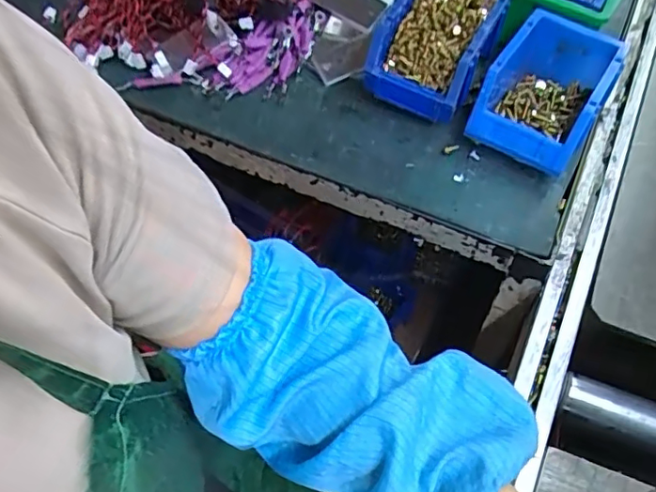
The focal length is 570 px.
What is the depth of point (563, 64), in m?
0.555
